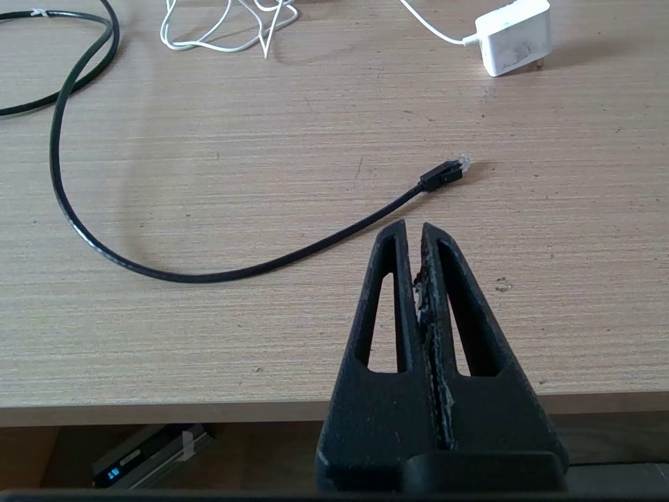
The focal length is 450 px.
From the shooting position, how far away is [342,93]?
0.394 meters

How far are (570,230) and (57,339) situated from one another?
1.086 feet

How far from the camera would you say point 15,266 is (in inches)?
12.41

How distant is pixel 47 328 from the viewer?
0.286 m

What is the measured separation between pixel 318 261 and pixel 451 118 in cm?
17.3

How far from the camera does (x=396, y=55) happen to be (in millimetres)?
420

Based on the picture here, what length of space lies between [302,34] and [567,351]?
37.4 cm

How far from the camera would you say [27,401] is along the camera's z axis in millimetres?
261

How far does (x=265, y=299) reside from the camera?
0.284 metres

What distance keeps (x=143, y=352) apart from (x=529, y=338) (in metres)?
0.224

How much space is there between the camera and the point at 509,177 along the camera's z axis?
327 millimetres

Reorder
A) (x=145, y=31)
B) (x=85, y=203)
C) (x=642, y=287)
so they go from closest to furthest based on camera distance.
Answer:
(x=642, y=287)
(x=85, y=203)
(x=145, y=31)

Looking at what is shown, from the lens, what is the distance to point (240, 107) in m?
0.392

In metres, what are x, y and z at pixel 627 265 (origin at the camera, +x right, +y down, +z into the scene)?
(0.191, 0.009, 0.277)

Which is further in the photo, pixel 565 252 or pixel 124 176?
pixel 124 176

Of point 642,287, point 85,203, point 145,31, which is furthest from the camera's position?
point 145,31

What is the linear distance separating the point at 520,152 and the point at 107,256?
0.304 meters

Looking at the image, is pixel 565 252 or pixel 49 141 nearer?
pixel 565 252

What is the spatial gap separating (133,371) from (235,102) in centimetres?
23.6

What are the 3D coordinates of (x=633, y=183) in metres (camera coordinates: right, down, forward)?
(0.222, -0.050, 0.315)

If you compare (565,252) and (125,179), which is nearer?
(565,252)

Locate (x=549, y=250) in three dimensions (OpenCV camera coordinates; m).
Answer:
(0.143, 0.000, 0.288)

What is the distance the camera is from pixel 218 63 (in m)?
0.431
